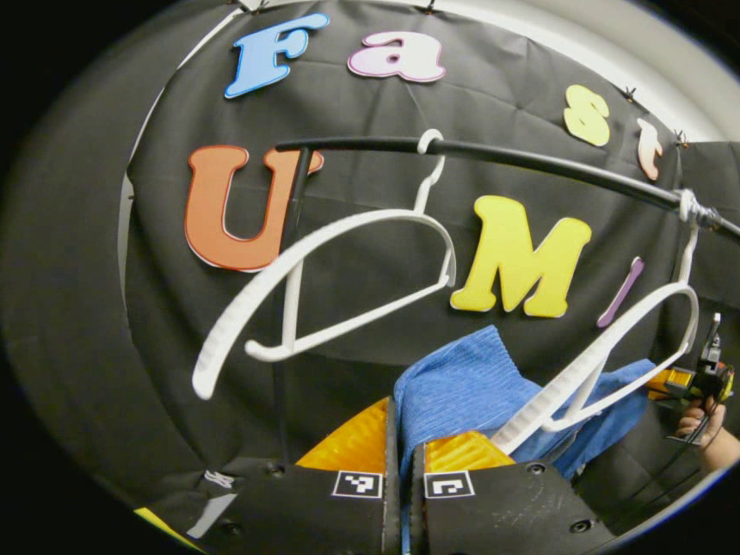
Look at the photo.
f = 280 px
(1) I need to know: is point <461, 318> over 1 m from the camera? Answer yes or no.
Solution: no
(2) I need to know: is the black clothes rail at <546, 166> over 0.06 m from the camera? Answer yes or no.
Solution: yes
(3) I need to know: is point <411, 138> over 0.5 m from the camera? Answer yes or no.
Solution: no
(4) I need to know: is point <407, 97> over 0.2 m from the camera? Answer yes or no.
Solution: yes
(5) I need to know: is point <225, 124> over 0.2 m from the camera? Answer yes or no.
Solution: yes
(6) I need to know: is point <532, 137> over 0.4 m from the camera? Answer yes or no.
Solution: yes
